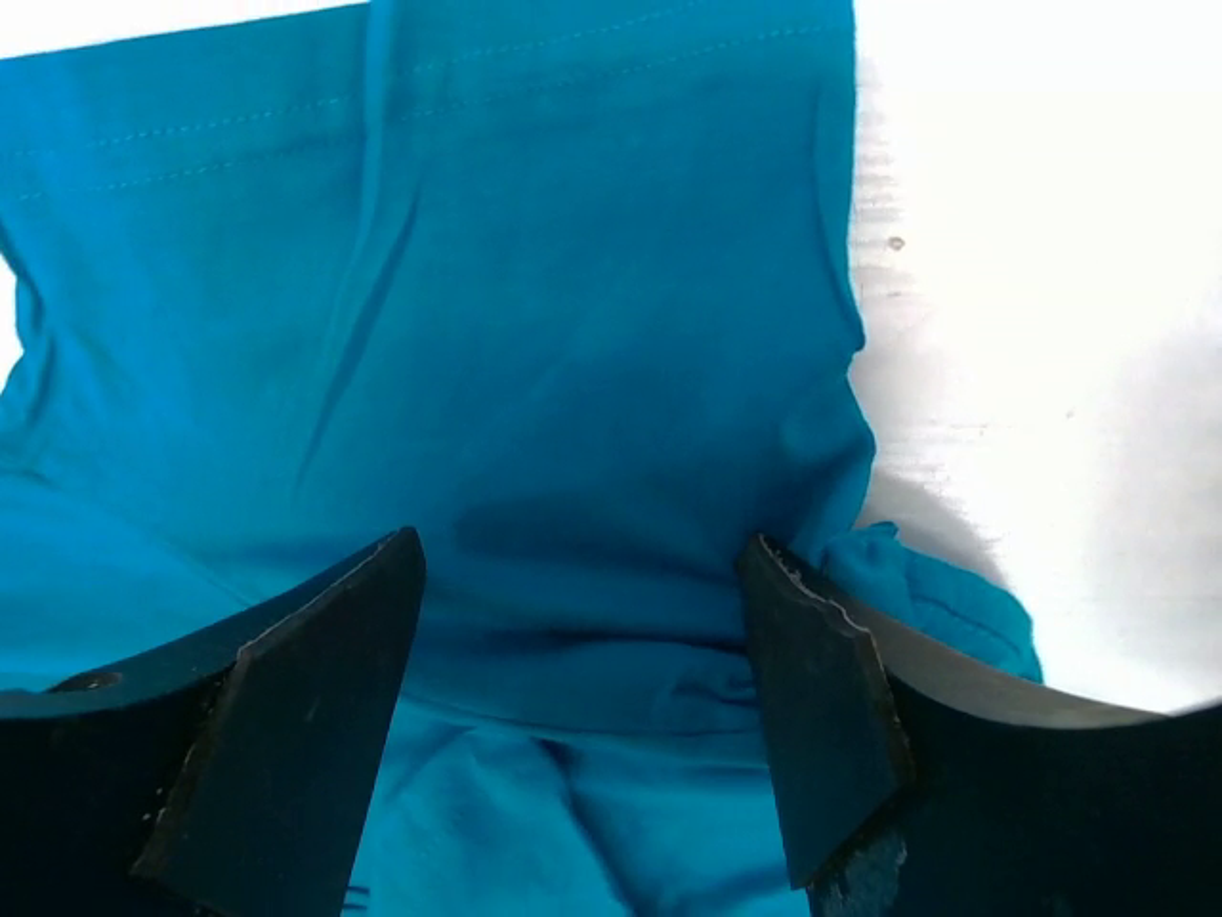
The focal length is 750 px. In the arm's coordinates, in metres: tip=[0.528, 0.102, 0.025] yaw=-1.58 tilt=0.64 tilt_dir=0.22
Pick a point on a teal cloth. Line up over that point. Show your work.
Teal cloth: at (485, 276)
Where the gripper would land: (580, 552)
Error right in the image ≈ -0.017 m
Error up in the image ≈ 0.053 m
Image right, in the arm's axes = (cos(yaw), sin(yaw)) = (cos(-1.58), sin(-1.58)) = (-0.009, -1.000)
Image up, in the arm's axes = (-sin(yaw), cos(yaw)) = (1.000, -0.009)
Move = error right * image right + error up * image up = -0.017 * (-0.009, -1.000) + 0.053 * (1.000, -0.009) = (0.053, 0.017) m
New position = tip + move = (0.528, 0.102) + (0.053, 0.017) = (0.581, 0.119) m
Length of the move = sqrt(0.053^2 + 0.017^2) = 0.056 m
Already lined up (within 0.02 m)? 0.056 >= 0.02, so no
